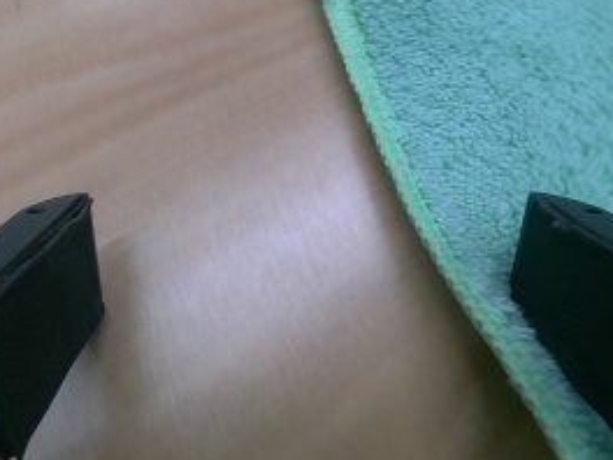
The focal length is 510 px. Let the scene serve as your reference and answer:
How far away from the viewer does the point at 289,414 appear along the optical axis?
3.74 inches

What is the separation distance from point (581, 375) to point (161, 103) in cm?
9.9

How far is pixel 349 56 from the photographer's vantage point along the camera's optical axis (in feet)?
0.400

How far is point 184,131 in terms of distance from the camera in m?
0.113

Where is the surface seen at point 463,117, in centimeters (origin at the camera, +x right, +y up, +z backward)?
(3.2, 2.3, -10.6)

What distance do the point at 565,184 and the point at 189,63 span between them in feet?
0.285

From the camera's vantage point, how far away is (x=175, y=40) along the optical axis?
4.79 inches

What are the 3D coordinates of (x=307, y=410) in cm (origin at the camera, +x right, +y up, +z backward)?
(0.0, -3.4, -9.5)

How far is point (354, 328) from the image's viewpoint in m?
0.101

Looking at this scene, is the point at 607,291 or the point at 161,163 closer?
the point at 607,291

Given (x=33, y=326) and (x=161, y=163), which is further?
(x=161, y=163)

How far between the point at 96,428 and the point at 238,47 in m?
0.090

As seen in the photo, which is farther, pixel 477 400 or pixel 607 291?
pixel 477 400

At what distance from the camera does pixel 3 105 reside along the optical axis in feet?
0.370

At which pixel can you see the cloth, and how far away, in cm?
(572, 89), 11.1 cm

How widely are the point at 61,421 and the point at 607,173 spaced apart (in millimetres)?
117

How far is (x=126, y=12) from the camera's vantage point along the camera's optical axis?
0.406 feet

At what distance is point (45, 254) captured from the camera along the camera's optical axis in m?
0.070
